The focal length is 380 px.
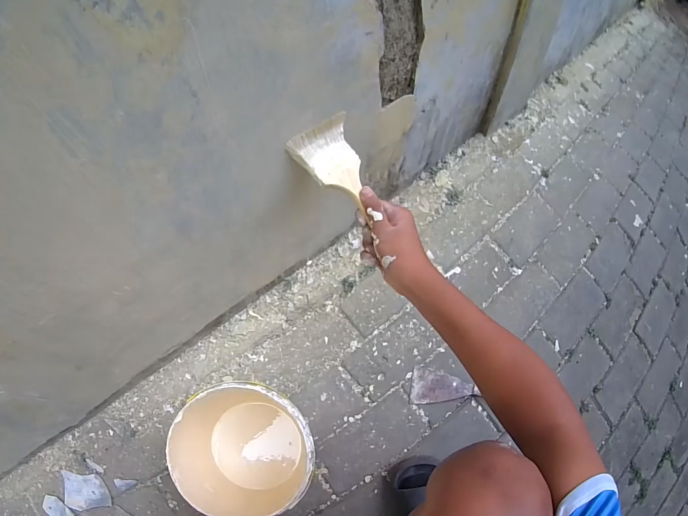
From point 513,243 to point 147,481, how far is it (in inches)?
34.38

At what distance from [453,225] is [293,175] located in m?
0.41

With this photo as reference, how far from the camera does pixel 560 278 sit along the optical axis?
0.72 meters

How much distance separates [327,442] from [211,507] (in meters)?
0.23

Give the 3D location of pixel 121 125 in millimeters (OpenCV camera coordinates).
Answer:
(-175, -110, 252)

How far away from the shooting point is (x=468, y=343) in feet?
1.27

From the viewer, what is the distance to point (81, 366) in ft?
1.41

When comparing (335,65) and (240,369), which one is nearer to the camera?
(335,65)

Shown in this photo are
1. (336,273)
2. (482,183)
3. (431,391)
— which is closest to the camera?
(431,391)

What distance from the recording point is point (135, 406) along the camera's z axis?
0.59 meters

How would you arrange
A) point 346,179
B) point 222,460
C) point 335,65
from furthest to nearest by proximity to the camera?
point 222,460 > point 346,179 > point 335,65

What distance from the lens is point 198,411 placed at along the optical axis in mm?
711

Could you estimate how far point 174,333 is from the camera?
575 mm

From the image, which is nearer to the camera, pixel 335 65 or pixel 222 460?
pixel 335 65

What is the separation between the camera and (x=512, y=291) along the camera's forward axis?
0.72 m

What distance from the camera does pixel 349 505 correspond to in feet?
1.81

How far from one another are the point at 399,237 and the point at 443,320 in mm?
110

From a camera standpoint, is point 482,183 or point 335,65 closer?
point 335,65

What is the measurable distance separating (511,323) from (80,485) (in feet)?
3.00

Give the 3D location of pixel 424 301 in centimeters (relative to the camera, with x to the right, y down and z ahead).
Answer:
(9.2, 4.9, 42.3)

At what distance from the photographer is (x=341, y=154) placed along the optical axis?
0.47 meters

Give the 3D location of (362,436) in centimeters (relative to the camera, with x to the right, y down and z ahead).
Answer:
(4.3, 31.0, 60.8)

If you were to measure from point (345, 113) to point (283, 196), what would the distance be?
0.14 m
